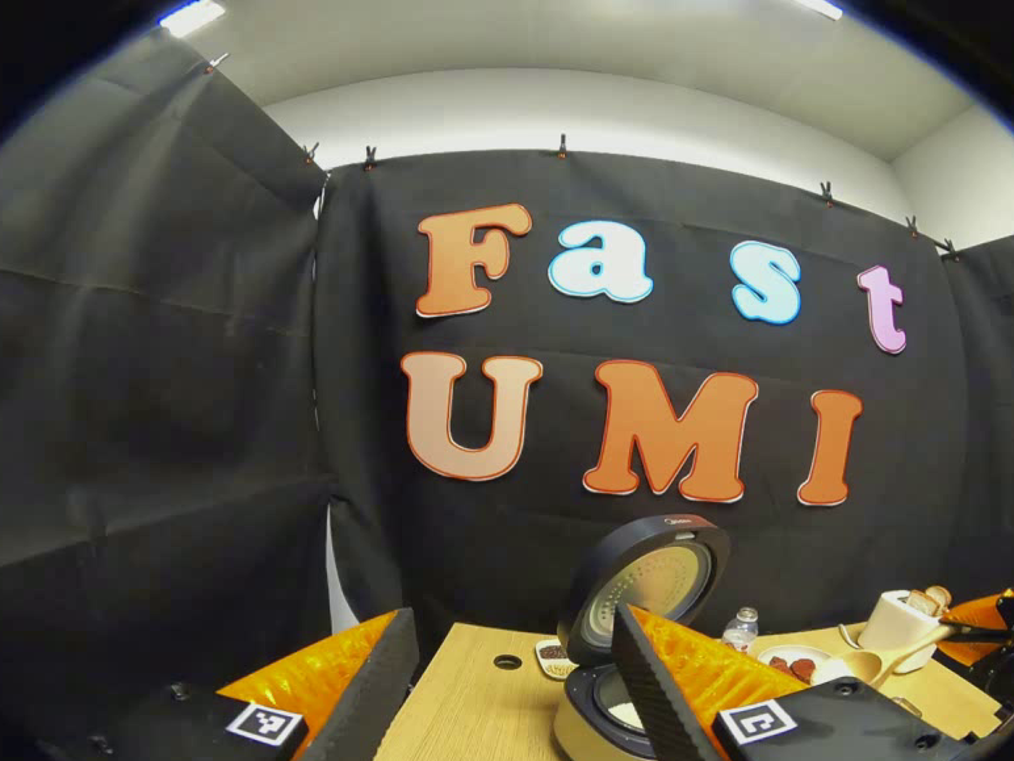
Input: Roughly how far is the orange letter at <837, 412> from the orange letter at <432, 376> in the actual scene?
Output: ~97.5 cm
